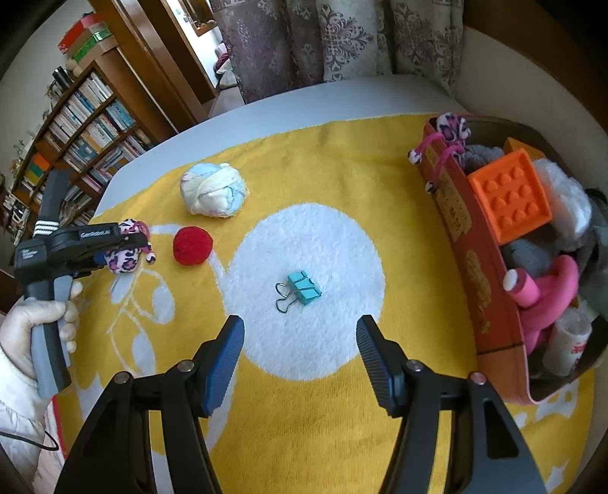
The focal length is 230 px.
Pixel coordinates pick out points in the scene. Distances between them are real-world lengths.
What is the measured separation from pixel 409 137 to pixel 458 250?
0.158m

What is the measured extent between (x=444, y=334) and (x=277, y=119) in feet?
1.157

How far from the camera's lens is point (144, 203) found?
0.306 metres

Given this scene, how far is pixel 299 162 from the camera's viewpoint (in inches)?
9.88

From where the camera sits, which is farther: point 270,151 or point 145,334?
point 270,151

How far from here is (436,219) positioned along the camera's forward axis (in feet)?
0.590

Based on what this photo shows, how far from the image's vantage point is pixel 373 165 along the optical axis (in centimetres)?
22.2

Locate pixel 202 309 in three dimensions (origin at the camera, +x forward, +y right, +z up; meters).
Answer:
(0.199, -0.089, -0.046)

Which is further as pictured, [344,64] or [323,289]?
[344,64]

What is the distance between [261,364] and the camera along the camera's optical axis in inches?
6.50

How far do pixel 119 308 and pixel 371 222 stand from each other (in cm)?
31.1

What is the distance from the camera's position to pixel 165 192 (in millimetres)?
302

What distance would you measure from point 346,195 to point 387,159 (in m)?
0.067

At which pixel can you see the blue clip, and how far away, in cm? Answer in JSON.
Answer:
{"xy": [302, 291], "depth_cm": 17.4}

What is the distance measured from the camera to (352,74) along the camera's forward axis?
333mm

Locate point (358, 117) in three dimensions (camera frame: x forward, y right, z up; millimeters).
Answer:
(271, 82, 195)

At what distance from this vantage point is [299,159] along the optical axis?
25.3 centimetres

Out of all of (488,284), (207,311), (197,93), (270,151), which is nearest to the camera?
(488,284)
